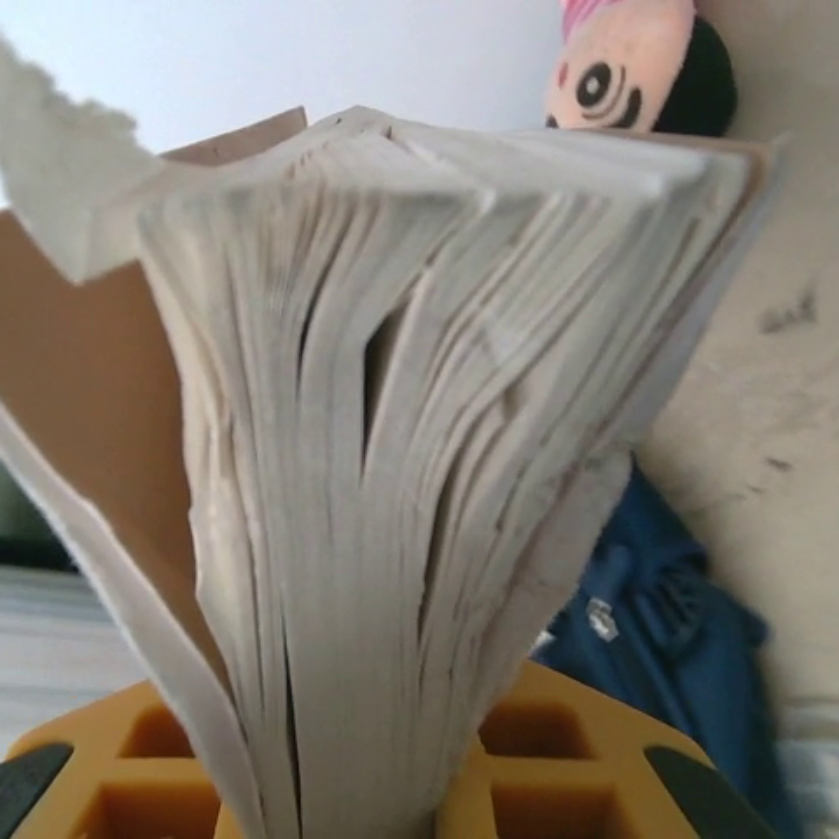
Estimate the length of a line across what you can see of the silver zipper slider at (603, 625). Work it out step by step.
Actual span ≈ 2.1 cm
Edge pixels: (594, 598), (608, 641)
Span in pixels = √((608 - 594)² + (641 - 598)²) = 45 px
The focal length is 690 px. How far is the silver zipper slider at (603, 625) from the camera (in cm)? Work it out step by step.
Distance = focal length · actual span / span in pixels = 690 · 2.1 / 45 = 32.2 cm
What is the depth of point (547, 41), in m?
0.532
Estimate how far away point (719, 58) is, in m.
0.363
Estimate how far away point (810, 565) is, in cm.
30.2
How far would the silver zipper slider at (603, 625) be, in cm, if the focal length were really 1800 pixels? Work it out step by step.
Distance = focal length · actual span / span in pixels = 1800 · 2.1 / 45 = 84.0 cm
